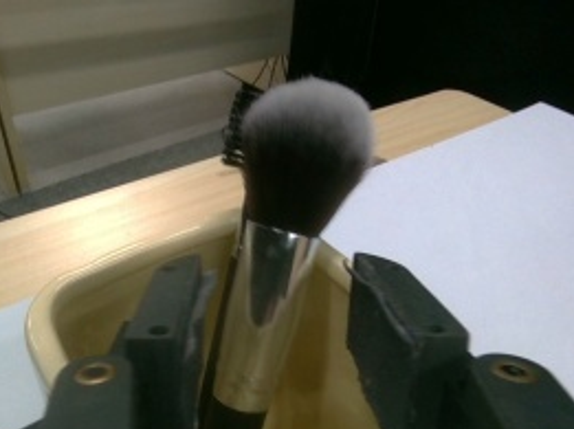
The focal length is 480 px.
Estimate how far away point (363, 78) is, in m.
1.395
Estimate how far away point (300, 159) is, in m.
0.109
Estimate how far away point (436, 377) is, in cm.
7.3
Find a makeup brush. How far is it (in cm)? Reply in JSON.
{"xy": [306, 130], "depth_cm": 11.1}
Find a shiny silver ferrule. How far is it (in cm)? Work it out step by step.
Position in the image: (273, 251)
Opposite edges: (228, 312), (295, 327)
Size in the image = √((295 - 228)² + (327 - 312)²) = 69 px
Actual size ≈ 1.5 cm
Depth = focal length × actual size / size in the image = 480 × 1.5 / 69 = 10.4 cm
